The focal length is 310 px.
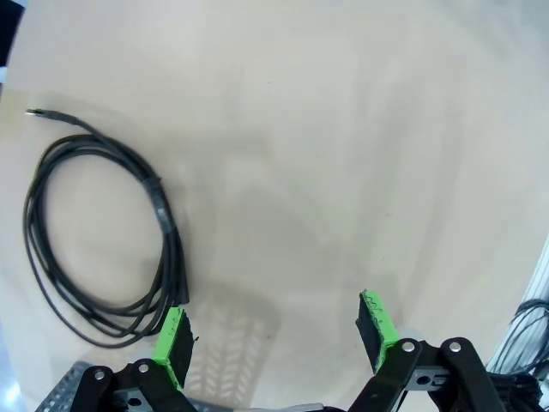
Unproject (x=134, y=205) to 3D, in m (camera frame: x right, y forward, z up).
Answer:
(-0.113, 0.221, 0.013)

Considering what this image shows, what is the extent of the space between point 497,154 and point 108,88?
33.2 centimetres

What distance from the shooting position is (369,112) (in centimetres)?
21.3

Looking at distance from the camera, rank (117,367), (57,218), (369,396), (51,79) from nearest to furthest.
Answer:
(369,396) < (51,79) < (57,218) < (117,367)

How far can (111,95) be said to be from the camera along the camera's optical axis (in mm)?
196

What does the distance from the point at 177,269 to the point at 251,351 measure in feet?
0.354

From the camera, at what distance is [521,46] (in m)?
0.200

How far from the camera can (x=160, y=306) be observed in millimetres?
222

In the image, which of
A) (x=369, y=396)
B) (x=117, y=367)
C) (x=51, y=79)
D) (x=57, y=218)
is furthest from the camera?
(x=117, y=367)

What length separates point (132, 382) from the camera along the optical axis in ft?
0.286

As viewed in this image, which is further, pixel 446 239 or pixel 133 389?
pixel 446 239

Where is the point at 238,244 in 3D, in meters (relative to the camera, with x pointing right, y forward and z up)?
(-0.032, 0.235, -0.017)

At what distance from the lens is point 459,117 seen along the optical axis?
218mm

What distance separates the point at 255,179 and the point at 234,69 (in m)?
0.082

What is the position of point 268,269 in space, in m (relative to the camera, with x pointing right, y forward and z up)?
(-0.010, 0.242, -0.037)

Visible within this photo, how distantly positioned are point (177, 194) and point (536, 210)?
0.349 m

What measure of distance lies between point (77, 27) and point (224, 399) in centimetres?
37.3

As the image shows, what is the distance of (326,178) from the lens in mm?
225

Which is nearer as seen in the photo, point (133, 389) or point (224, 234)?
point (133, 389)

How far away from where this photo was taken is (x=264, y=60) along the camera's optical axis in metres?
0.199

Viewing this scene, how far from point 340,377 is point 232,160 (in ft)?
0.756

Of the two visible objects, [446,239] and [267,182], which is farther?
[446,239]

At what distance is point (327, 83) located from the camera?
206 millimetres
